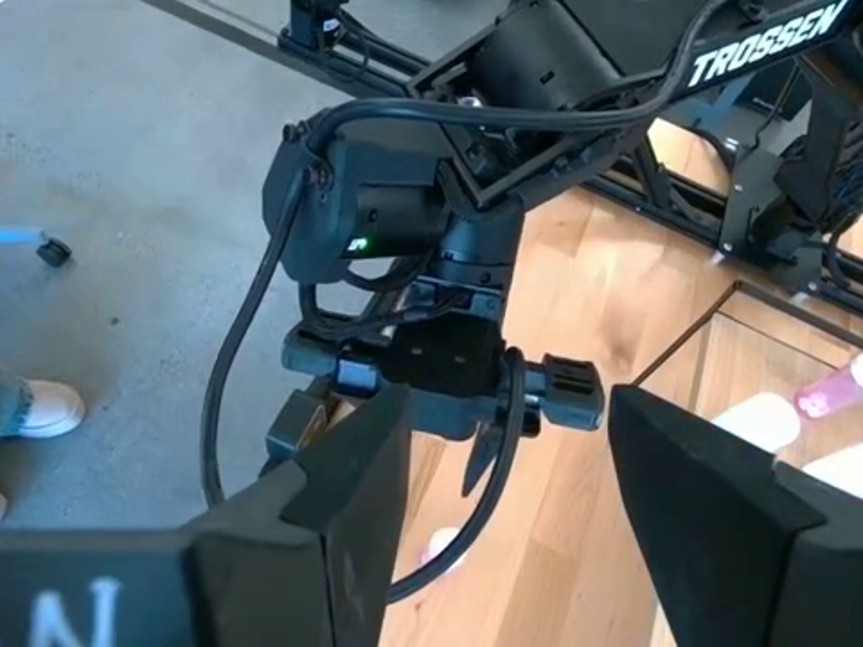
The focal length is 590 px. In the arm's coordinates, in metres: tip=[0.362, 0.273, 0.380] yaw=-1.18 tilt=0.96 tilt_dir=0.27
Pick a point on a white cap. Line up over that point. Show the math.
White cap: at (761, 421)
Spot straight below the gripper: (364, 633)
Gap right in the picture ≈ 0.209 m
Gap up in the picture ≈ 0.095 m
Picture right, in the arm's axes = (cos(yaw), sin(yaw)) = (cos(-1.18), sin(-1.18)) = (0.381, -0.925)
Picture up, in the arm's axes = (-sin(yaw), cos(yaw)) = (0.925, 0.381)
Move = gap right · picture right + gap up · picture up = 0.209 · (0.381, -0.925) + 0.095 · (0.925, 0.381) = (0.168, -0.157) m
Target = tip + move = (0.362, 0.273) + (0.168, -0.157) = (0.530, 0.116) m
Length of the move = √(0.168² + (-0.157)²) = 0.230 m
Lined up before moving (within 0.02 m)? 0.230 ≥ 0.02, so no
